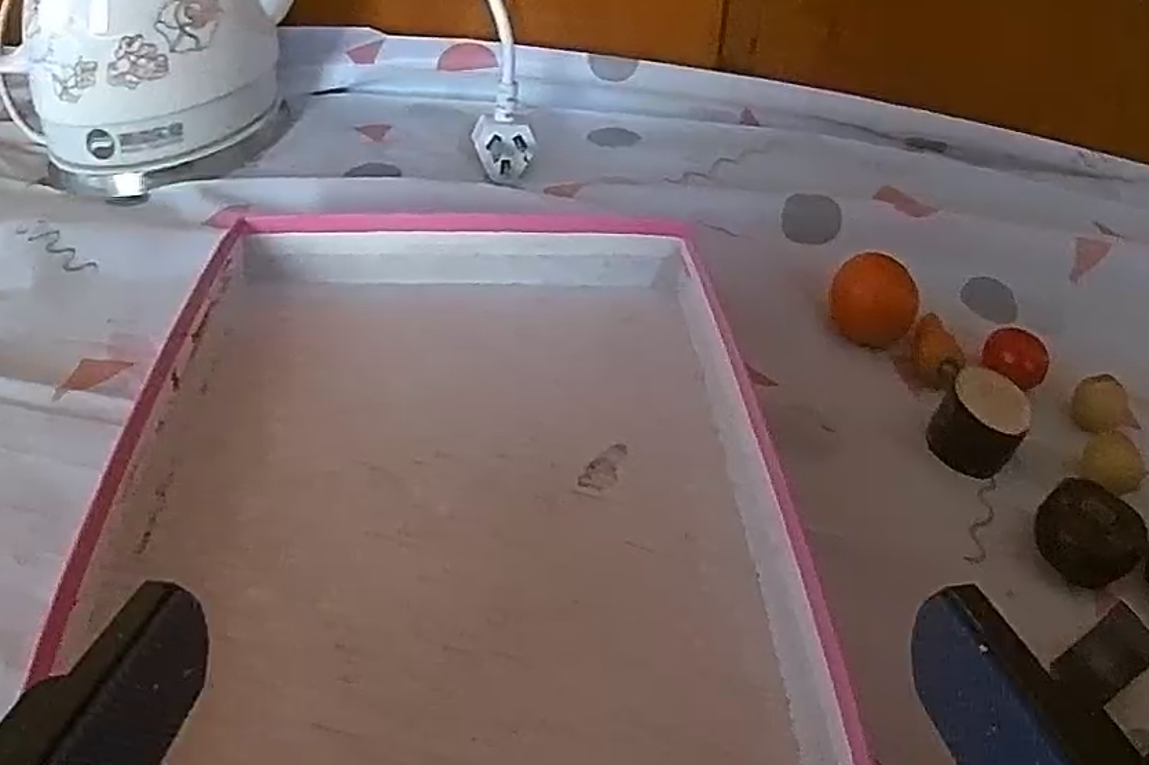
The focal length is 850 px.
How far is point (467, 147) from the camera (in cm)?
46.3
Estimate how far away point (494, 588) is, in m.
0.23
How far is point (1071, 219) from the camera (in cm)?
44.3
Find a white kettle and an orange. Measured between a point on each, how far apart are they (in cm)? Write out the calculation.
White kettle: at (156, 2), depth ≈ 36.5 cm
Orange: at (875, 293), depth ≈ 32.9 cm
Gap in the image plane ≈ 36.3 cm
Depth gap = 36.5 - 32.9 = 3.6 cm
Distance = √(gap in the image plane² + depth gap²) = √(36.3² + 3.6²) = 36.5 cm
